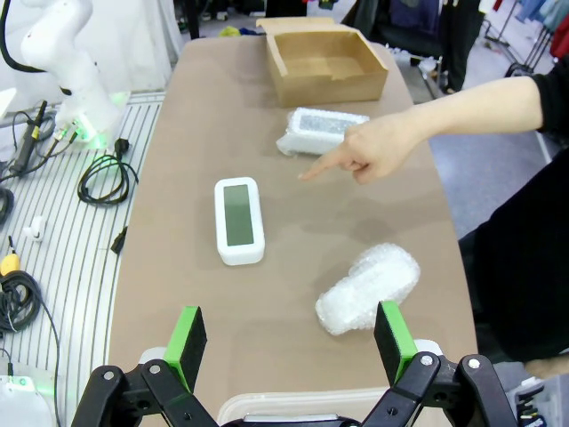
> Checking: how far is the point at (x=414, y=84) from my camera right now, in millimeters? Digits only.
2178
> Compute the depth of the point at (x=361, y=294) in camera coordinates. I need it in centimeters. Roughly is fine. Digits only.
41
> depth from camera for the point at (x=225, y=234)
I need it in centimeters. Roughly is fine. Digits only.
48
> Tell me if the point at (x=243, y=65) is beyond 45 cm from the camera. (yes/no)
yes
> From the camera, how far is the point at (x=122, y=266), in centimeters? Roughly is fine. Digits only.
49
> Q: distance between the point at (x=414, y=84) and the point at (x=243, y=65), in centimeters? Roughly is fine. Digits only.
190
